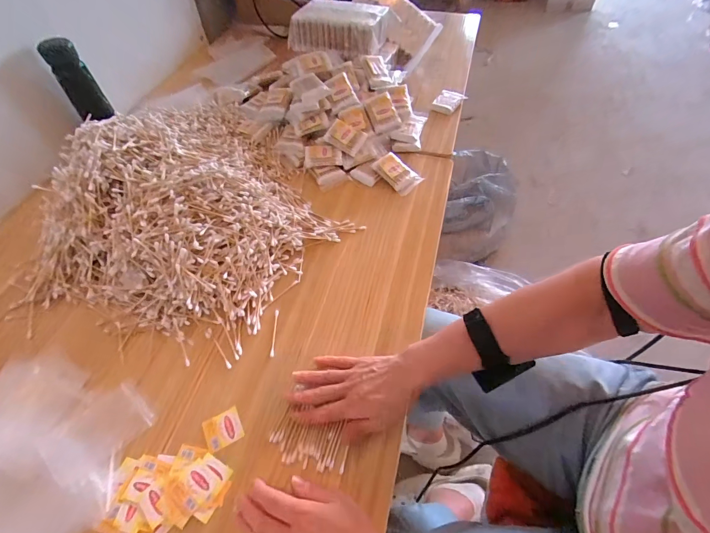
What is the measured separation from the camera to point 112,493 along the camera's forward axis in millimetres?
408

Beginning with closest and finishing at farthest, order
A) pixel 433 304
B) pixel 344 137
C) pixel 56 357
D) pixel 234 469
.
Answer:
pixel 234 469 < pixel 56 357 < pixel 344 137 < pixel 433 304

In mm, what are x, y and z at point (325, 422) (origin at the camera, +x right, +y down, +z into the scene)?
(-37, 195, 435)

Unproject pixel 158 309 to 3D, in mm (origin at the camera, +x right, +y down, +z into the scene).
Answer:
(-309, 67, 544)

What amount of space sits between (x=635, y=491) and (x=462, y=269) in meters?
0.828

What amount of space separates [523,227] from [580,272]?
5.127 ft

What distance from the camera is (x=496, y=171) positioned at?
4.447 ft

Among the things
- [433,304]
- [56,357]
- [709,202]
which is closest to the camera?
[56,357]

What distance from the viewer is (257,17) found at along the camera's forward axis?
3.824ft

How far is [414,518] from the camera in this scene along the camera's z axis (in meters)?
0.588

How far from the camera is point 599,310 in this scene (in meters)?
0.342

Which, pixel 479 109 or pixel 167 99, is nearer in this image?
pixel 167 99

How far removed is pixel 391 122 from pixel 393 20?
363 mm

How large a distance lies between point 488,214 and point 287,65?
31.78 inches

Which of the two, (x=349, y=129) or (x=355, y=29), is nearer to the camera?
(x=349, y=129)

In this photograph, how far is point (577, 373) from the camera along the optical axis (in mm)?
445

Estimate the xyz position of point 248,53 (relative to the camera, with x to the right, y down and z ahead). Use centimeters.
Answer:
(-33.2, -66.4, 108.2)

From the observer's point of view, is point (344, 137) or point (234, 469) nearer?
point (234, 469)

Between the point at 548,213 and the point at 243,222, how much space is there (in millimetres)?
1641

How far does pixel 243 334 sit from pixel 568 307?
43.0 centimetres

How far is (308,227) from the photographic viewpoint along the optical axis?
0.645 meters

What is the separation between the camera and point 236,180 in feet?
2.017

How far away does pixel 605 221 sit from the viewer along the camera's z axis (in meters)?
1.770
